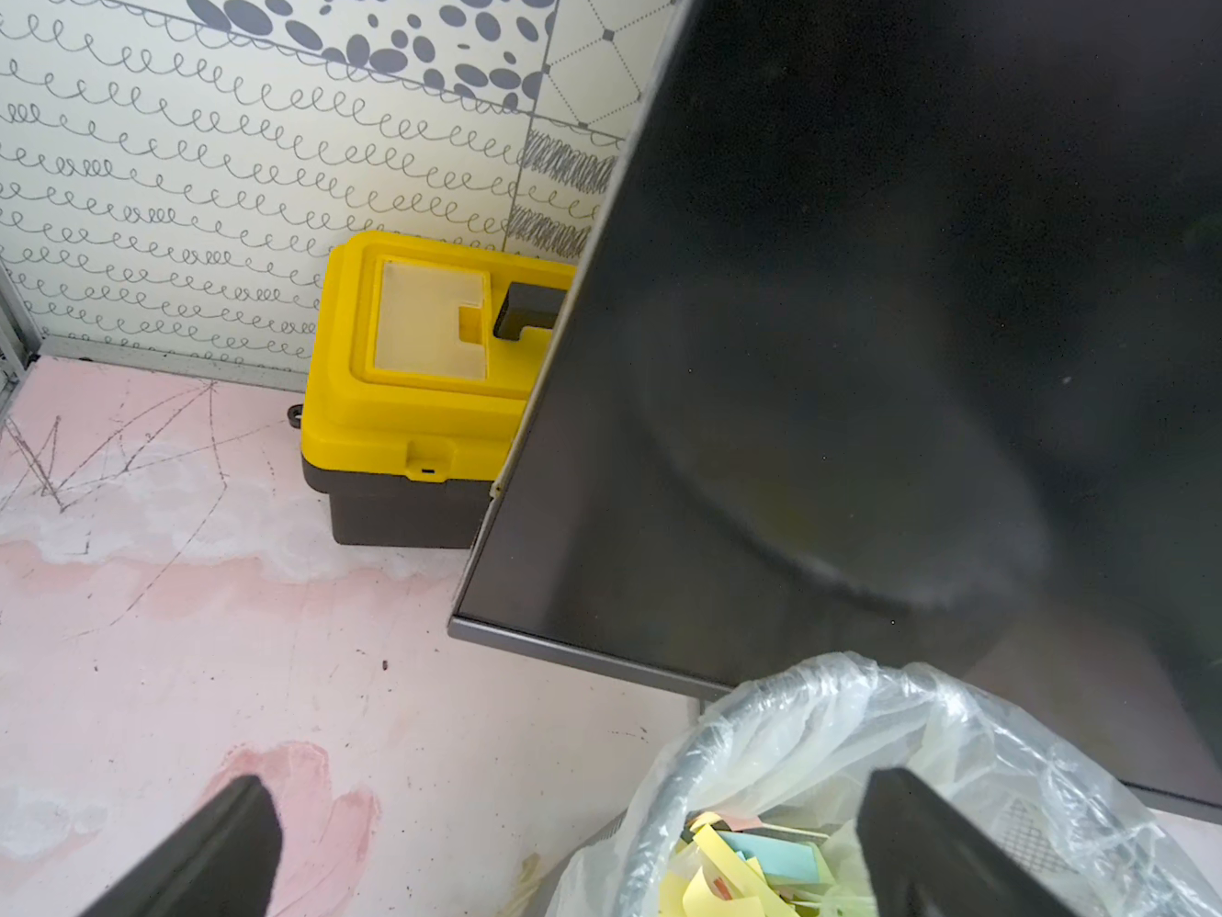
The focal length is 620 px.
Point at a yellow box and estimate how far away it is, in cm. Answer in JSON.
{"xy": [413, 408], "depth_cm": 36.6}
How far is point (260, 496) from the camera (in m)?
0.50
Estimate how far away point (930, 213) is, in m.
0.13
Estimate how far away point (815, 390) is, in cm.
16.7
